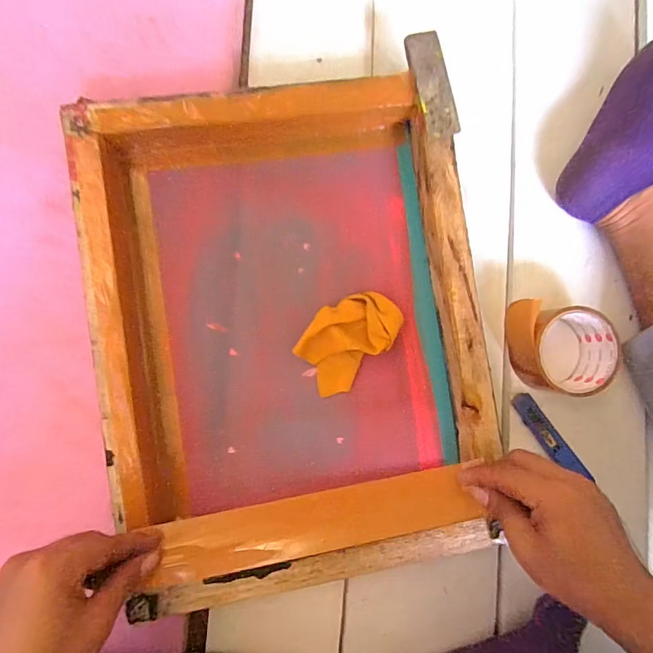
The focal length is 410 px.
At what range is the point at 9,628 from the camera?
25.9cm

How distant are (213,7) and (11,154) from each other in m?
0.253

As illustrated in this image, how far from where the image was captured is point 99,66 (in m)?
0.413

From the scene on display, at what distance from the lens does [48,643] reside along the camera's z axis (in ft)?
0.859

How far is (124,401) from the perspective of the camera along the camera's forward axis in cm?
36.8

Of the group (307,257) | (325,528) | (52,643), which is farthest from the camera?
(307,257)

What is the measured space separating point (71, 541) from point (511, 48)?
2.015ft

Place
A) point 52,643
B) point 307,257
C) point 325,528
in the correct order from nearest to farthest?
point 52,643, point 325,528, point 307,257

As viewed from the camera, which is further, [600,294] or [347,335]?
[600,294]

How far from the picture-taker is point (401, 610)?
0.433 meters

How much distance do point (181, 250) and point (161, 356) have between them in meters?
0.106

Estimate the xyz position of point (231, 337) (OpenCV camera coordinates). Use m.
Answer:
(-0.096, 0.011, 0.420)

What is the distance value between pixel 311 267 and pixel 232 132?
0.489 feet

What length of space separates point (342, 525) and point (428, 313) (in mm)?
227

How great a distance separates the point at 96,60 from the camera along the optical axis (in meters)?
0.412

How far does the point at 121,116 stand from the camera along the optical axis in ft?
1.223

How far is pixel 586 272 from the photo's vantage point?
1.480 feet

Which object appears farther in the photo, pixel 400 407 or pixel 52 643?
pixel 400 407

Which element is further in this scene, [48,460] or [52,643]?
[48,460]

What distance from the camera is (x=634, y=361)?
43.8 cm

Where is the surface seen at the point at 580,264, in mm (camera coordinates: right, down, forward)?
(276, -68, 450)

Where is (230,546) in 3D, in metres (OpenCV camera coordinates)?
(-0.087, 0.200, 0.376)

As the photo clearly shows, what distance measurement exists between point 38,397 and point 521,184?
54.4 centimetres
